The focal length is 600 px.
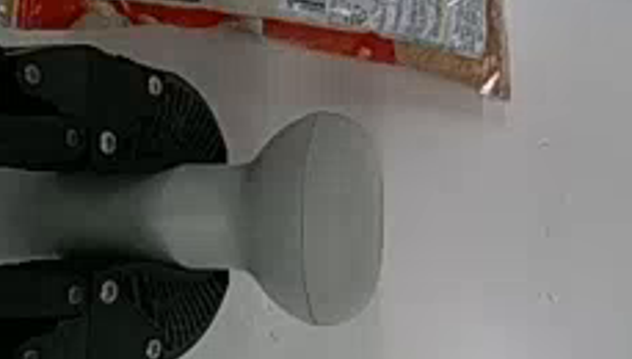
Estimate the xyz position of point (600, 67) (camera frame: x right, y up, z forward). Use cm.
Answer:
(18.1, 7.2, 36.4)

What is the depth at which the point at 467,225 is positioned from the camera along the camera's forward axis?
1.030 feet

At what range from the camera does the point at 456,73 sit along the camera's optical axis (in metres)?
0.297

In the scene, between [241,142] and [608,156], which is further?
[608,156]

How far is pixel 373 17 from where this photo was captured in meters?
0.258

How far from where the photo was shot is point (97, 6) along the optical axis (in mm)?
227

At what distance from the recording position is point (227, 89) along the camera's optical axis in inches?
10.93

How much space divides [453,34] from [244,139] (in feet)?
0.357

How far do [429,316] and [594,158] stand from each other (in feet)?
0.499

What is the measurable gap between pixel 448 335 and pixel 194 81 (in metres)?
0.174

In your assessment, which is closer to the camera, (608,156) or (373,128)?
(373,128)

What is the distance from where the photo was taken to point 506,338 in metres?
0.314

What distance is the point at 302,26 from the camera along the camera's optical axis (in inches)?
9.93

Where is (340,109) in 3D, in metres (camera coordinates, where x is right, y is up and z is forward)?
(0.013, 0.034, 0.296)

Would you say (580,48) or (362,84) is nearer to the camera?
(362,84)

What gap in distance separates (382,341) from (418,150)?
0.098m

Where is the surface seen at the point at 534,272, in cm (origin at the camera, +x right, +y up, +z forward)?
(12.4, -5.3, 32.6)

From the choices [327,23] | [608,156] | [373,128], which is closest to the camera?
[327,23]

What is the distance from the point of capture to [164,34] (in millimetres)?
270

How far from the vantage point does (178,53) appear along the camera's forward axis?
0.891 feet

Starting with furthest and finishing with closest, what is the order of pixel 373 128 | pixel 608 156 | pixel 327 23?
pixel 608 156, pixel 373 128, pixel 327 23

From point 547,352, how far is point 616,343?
57mm
